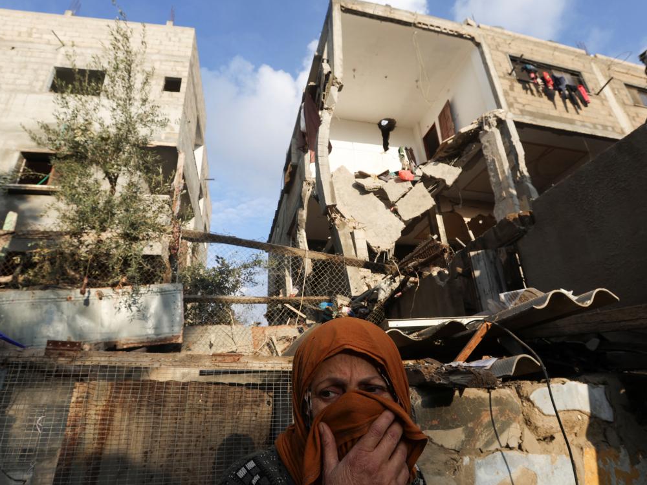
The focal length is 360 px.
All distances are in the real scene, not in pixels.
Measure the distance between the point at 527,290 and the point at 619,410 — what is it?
1.39 metres

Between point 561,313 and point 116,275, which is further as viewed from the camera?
point 116,275

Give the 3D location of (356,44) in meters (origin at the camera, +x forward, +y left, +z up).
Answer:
(11.12, -1.03, 6.15)

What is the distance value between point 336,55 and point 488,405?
9.63 m

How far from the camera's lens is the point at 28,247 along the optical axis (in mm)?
8117

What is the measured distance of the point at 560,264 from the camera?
15.3 feet

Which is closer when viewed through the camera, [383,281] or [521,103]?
[383,281]

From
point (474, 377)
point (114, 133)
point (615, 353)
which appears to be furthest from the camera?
point (114, 133)

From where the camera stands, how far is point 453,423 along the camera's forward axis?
89.6 inches

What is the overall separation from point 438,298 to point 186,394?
17.8 feet

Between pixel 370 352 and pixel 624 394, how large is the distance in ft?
7.40

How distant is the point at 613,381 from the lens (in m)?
2.55

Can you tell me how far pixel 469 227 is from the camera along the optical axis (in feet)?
42.4

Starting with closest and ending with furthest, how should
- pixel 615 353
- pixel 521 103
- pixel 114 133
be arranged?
pixel 615 353 < pixel 114 133 < pixel 521 103

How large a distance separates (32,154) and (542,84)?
15.5 meters

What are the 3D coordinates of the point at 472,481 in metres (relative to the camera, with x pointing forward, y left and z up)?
(2.17, -0.89, -1.43)

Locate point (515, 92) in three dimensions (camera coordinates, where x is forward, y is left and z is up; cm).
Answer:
(1076, -575, 451)

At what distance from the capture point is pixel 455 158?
35.9 ft

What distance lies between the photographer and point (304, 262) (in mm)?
7547

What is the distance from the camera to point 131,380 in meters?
2.59

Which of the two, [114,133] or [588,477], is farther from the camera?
[114,133]

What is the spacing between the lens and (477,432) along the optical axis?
2280 millimetres

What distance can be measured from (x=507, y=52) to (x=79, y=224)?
507 inches
